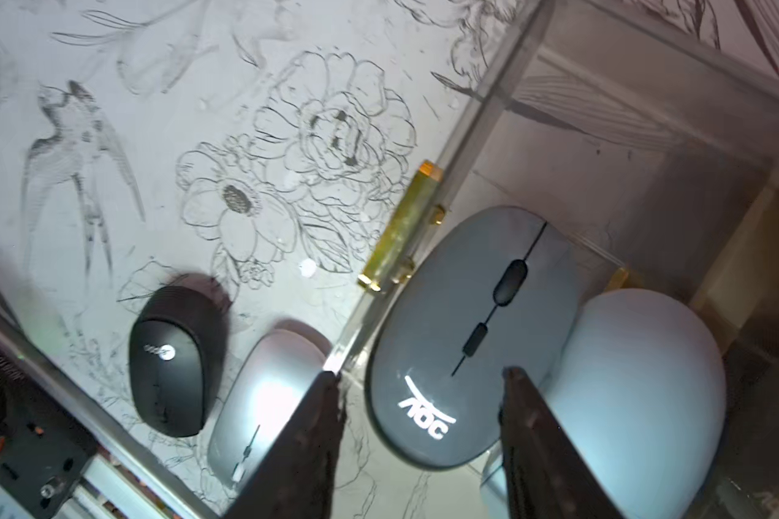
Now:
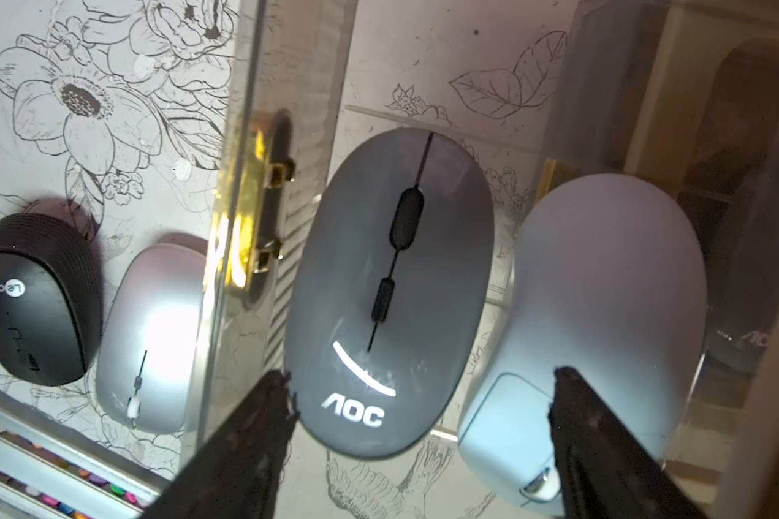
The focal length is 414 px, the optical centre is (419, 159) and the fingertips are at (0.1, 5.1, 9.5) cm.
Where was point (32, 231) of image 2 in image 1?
[183, 303]
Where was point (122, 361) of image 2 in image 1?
[236, 428]
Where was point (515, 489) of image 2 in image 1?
out of view
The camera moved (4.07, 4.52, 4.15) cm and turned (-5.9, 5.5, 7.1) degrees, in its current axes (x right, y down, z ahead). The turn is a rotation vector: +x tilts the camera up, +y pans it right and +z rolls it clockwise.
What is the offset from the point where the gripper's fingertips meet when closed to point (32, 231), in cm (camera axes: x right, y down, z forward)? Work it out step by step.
In image 1: (183, 303)
Lens distortion: small
Corrected for the turn = (183, 303) rotated by (5.9, -5.5, -7.1) degrees = (155, 295)
Shift in x = 155 - 32 = 123 px
Pixels from centre = 155 - 419 = -264 px
Depth = (focal length * move right - pixels from centre * move ahead) / shift = (414 * 4.07 - (-264) * 4.15) / 123 = (1684.98 - (-1095.6)) / 123 = 2780.58 / 123 = 22.6 cm
Right of the camera ~ -21.2 cm
Down from the camera ~ 3.7 cm
Offset = (right, down, depth) - fingertips = (-21.2, 3.7, 22.6) - (0.1, 5.1, 9.5) = (-21.3, -1.4, 13.1) cm
Between the fingers? no
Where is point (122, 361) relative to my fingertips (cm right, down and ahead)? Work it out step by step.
In image 1: (236, 428)
Lens distortion: small
Corrected for the turn = (236, 428) rotated by (5.9, -5.5, -7.1) degrees = (232, 403)
Shift in x = 232 - 122 = 110 px
Pixels from centre = 232 - 419 = -187 px
Depth = (focal length * move right - pixels from centre * move ahead) / shift = (414 * 4.07 - (-187) * 4.15) / 110 = (1684.98 - (-776.05)) / 110 = 2461.03 / 110 = 22.4 cm
Right of the camera ~ -16.1 cm
Down from the camera ~ 10.2 cm
Offset = (right, down, depth) - fingertips = (-16.1, 10.2, 22.4) - (0.1, 5.1, 9.5) = (-16.2, 5.1, 12.9) cm
Between the fingers? no
